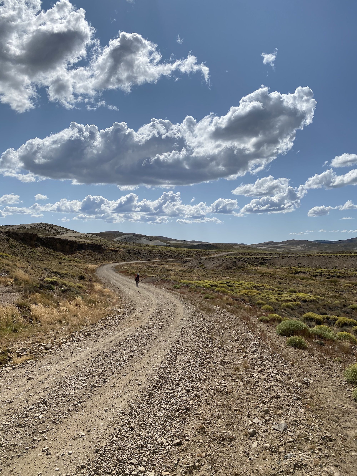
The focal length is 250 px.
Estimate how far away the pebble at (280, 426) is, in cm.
607.4
